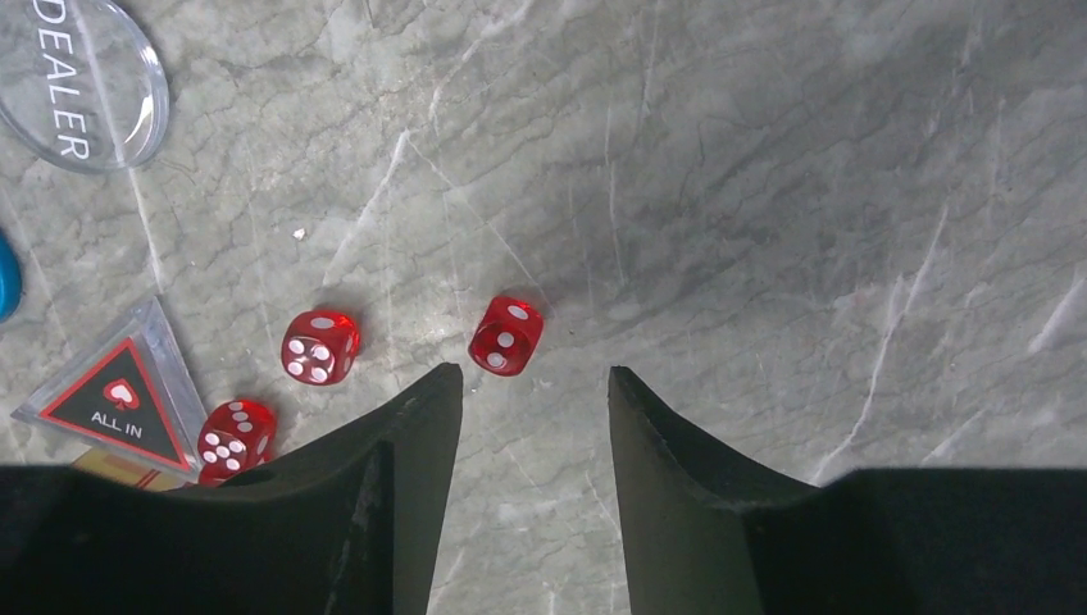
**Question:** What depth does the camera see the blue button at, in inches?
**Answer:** 6.9

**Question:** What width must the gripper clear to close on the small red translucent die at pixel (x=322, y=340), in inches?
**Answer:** 0.8

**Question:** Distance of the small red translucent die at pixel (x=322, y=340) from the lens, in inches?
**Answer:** 6.5

